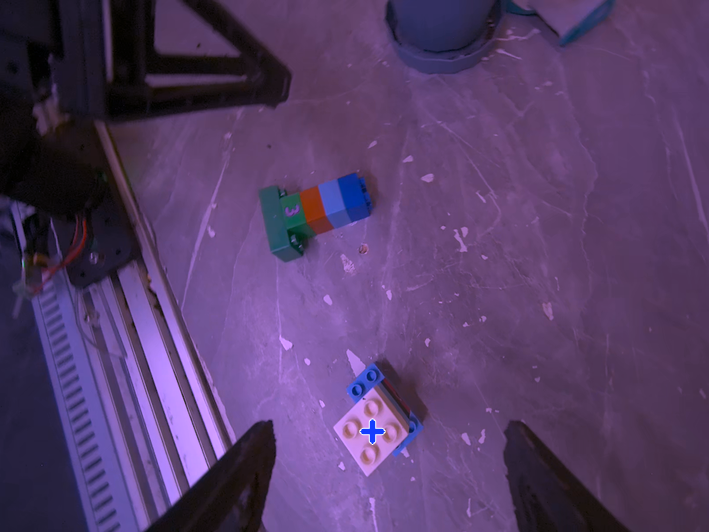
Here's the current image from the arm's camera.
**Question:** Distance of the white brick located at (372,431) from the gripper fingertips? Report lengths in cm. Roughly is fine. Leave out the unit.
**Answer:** 9

